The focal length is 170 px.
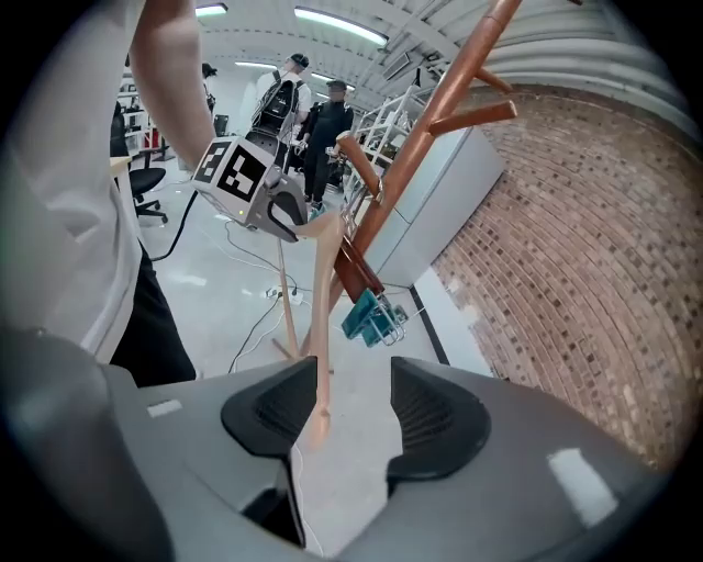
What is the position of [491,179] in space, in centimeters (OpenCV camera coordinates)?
(106.8, -74.7, 95.7)

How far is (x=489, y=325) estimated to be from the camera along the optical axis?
0.955 meters

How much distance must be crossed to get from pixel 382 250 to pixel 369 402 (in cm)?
114.9

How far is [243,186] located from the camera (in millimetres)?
158

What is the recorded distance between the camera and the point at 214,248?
1.086 m

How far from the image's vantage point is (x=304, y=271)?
1314 mm

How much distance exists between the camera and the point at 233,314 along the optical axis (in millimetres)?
842

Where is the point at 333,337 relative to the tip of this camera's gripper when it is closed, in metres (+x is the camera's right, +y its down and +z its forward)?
(-0.125, 0.349, 0.922)

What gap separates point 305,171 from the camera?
72.21 inches

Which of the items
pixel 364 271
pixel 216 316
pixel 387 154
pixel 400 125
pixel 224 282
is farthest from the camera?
pixel 387 154

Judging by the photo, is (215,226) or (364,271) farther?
(215,226)

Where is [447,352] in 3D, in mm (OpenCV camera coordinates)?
(785, 650, 1208)

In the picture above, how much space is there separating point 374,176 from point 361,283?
0.127 metres

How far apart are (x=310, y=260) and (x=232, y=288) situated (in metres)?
0.672

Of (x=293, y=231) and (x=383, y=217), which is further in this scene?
(x=293, y=231)

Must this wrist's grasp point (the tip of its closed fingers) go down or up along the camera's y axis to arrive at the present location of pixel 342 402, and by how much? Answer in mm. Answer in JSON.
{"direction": "down", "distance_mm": 631}

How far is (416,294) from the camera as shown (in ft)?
5.478

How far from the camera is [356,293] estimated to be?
19.7 cm

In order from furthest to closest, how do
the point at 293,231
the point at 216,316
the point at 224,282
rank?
the point at 224,282 → the point at 216,316 → the point at 293,231

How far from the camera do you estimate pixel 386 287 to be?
164.1cm

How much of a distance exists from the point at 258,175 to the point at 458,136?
4.003ft

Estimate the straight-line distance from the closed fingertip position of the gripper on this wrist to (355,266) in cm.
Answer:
11.6

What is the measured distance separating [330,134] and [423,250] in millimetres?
1477

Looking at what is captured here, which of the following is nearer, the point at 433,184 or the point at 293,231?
the point at 293,231

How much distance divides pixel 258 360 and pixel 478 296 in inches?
59.37

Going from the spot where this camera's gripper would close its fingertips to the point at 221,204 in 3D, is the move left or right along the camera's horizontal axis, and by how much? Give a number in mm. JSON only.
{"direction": "left", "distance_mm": 145}

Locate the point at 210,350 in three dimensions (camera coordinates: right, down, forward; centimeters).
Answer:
(-74.1, 38.9, 65.4)
